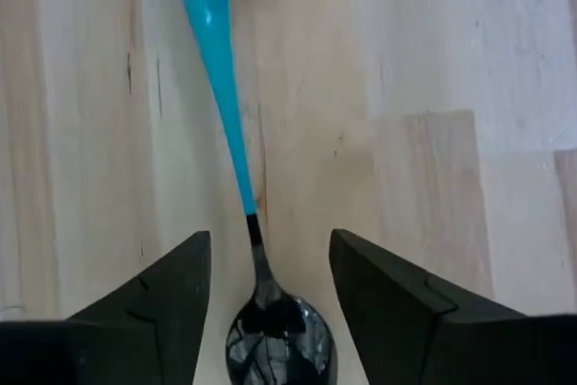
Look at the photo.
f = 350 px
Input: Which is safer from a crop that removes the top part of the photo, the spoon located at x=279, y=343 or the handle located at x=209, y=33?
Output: the spoon
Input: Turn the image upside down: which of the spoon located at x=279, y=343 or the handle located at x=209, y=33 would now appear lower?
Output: the handle
